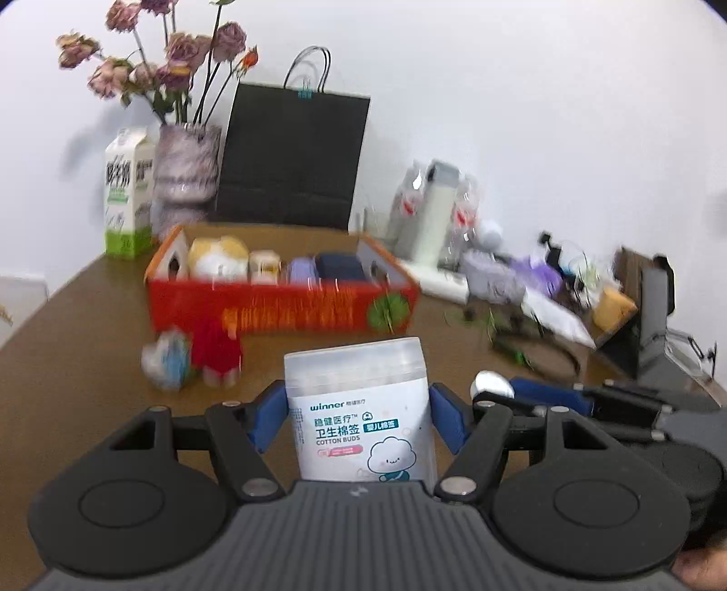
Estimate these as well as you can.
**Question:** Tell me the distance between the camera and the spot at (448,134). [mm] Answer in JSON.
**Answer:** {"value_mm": 688}

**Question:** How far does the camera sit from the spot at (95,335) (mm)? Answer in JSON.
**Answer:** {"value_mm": 308}

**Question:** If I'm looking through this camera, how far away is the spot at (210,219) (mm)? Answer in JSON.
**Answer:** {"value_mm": 612}

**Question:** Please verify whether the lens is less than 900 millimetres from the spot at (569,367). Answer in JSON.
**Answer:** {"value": true}

